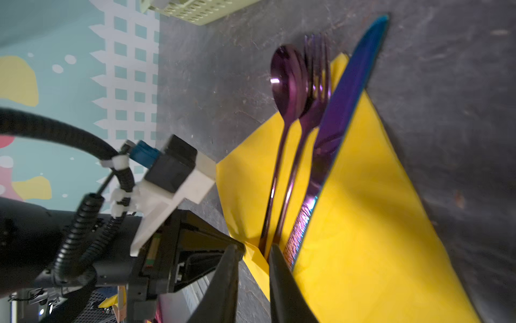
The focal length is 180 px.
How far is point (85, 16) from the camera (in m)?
0.465
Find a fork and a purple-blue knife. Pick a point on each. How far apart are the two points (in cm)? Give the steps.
Fork: at (316, 45), depth ≈ 13.7 cm
Purple-blue knife: at (341, 106), depth ≈ 12.1 cm
Gap in the image plane ≈ 4.9 cm
Depth gap = 13.7 - 12.1 = 1.6 cm
Total distance = √(gap in the image plane² + depth gap²) = √(4.9² + 1.6²) = 5.2 cm
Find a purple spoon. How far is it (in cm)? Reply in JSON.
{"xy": [289, 75], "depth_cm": 13.6}
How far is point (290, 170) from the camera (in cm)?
15.6
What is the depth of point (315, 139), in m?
0.136
